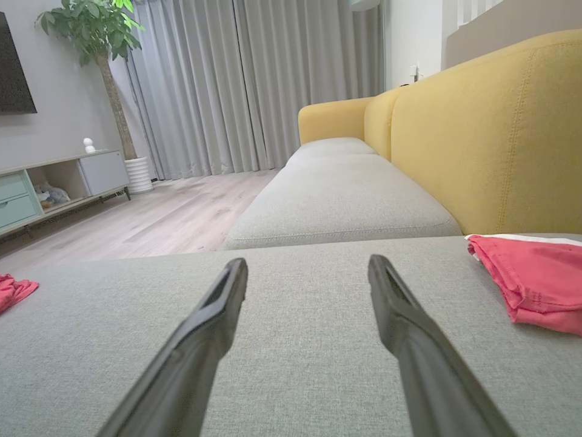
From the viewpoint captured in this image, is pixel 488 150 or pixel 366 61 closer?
pixel 488 150

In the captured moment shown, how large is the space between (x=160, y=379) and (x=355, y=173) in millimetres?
1045

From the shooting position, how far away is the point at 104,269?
513mm

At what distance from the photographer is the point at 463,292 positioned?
0.31 metres

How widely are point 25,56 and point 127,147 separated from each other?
3.524 ft

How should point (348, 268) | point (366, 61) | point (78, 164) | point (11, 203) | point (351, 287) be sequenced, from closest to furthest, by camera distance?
point (351, 287)
point (348, 268)
point (11, 203)
point (78, 164)
point (366, 61)

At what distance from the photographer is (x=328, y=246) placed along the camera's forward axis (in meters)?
0.49

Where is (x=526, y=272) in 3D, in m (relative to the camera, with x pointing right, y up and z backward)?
(0.226, -0.051, -0.271)

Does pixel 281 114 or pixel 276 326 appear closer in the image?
pixel 276 326

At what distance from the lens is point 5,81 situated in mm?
2221

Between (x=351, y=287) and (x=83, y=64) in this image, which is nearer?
(x=351, y=287)

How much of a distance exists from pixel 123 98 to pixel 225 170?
1378 mm

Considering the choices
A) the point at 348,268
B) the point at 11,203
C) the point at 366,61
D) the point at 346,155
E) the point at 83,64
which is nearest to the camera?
the point at 348,268

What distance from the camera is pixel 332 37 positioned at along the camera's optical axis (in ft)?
11.30

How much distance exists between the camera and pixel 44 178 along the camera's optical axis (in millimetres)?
2533

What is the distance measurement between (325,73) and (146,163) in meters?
2.25

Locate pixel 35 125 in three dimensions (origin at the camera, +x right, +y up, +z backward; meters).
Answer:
(-2.075, 0.750, -2.509)

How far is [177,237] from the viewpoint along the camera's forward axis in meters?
1.82

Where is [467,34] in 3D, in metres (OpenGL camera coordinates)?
(0.773, 0.806, -1.315)

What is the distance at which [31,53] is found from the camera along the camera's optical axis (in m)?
2.53

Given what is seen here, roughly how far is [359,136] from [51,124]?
2688 millimetres

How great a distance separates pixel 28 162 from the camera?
2.41m

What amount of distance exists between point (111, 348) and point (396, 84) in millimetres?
3092
